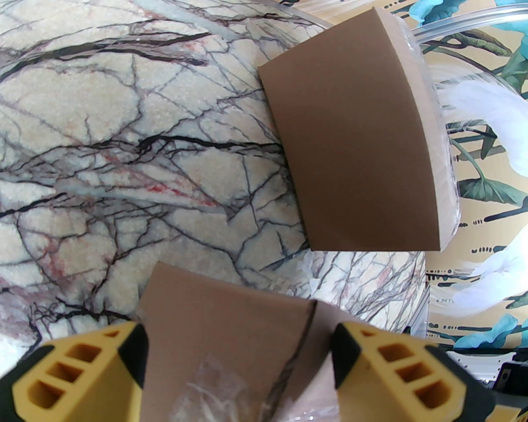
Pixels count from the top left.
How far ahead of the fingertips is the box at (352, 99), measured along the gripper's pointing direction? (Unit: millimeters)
175 millimeters.
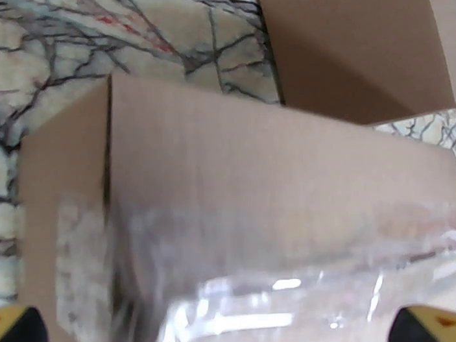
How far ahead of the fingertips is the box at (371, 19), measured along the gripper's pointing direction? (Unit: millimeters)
242 millimeters.
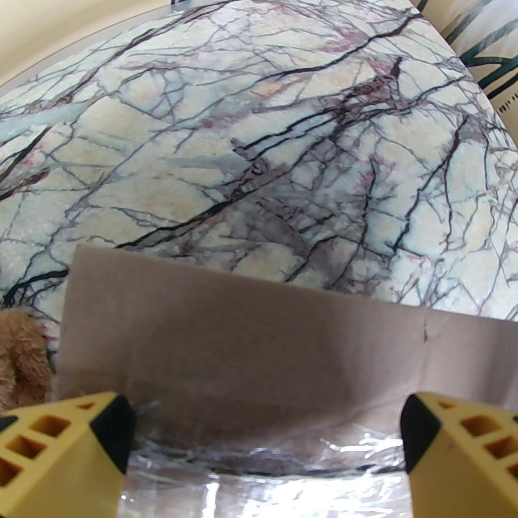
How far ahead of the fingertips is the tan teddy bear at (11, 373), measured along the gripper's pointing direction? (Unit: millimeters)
42 millimeters.
